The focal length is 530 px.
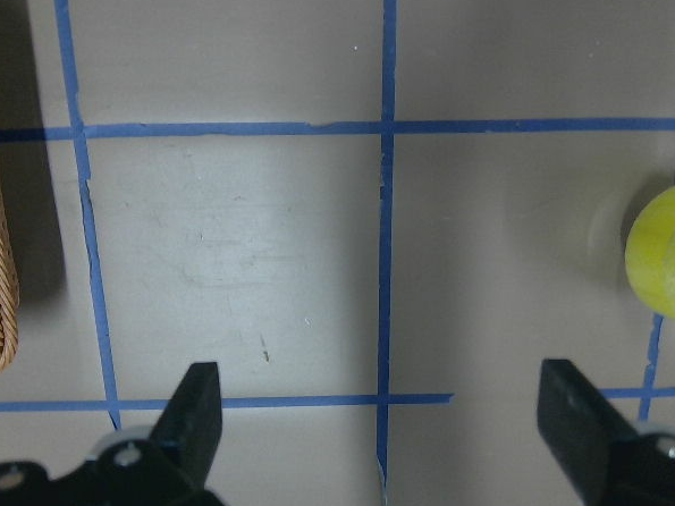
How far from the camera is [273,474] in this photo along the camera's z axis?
1.616ft

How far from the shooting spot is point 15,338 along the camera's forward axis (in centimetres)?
38.6

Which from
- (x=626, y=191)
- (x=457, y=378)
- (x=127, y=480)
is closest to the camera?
(x=127, y=480)

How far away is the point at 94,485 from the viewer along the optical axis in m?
0.093

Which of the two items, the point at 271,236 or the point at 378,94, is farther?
the point at 271,236

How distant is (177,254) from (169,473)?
0.355 meters

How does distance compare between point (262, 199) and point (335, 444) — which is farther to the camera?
point (335, 444)

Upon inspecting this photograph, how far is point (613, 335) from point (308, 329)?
267 millimetres

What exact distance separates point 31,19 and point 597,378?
0.543 metres

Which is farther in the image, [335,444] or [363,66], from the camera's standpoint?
[335,444]

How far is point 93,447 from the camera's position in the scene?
47.7cm

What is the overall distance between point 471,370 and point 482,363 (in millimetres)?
12

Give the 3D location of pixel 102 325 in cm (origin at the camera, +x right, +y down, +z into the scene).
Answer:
(-19.8, 6.1, 44.9)

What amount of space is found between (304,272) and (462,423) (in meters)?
0.202

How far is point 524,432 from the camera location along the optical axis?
19.20 inches

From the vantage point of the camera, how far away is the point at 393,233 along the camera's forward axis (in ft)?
1.422

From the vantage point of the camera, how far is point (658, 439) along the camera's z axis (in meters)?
0.103

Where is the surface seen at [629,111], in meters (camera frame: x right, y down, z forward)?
(0.229, -0.111, 0.412)

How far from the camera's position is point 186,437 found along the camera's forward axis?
0.115 metres

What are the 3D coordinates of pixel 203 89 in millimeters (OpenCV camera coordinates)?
(-101, -124, 400)

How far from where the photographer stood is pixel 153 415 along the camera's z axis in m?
0.473

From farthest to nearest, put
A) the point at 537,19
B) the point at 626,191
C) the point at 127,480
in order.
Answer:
1. the point at 626,191
2. the point at 537,19
3. the point at 127,480

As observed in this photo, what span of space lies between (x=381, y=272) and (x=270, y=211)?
105mm
